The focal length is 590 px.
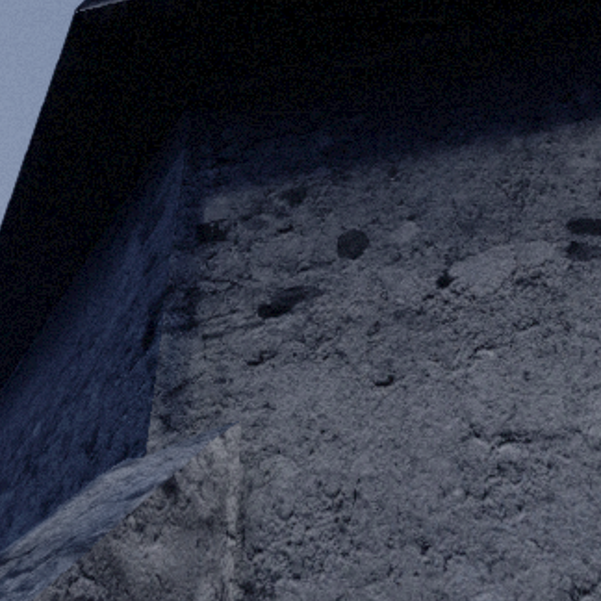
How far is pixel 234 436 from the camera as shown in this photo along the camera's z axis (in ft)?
7.41

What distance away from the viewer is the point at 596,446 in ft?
6.57

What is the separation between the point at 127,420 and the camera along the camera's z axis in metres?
2.81

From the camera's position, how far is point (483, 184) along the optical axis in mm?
2799

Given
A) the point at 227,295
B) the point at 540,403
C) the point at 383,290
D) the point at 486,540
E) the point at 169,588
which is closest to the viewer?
the point at 169,588

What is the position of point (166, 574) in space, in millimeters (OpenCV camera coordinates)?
(-420, 855, 1762)

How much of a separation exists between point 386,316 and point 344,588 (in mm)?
1125

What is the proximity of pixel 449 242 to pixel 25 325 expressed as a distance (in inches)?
175

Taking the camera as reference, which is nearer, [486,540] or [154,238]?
[486,540]

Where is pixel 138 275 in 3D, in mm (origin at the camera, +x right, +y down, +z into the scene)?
(-913, -117, 3477)

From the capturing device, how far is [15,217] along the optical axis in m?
4.31

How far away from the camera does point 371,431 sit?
88.9 inches

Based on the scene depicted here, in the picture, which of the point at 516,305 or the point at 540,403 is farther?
the point at 516,305

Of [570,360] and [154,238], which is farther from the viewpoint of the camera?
[154,238]

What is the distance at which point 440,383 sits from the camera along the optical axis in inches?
90.4

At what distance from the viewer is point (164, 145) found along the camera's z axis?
3936mm

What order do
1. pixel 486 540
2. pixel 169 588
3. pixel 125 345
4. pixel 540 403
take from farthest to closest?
pixel 125 345 > pixel 540 403 > pixel 486 540 > pixel 169 588

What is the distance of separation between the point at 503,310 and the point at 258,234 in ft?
4.05

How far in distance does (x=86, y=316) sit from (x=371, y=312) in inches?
98.8

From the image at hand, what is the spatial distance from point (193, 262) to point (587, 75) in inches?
83.2

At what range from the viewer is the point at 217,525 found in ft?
6.63

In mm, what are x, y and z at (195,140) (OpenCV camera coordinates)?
(-573, -858, 3509)

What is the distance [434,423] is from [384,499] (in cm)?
35
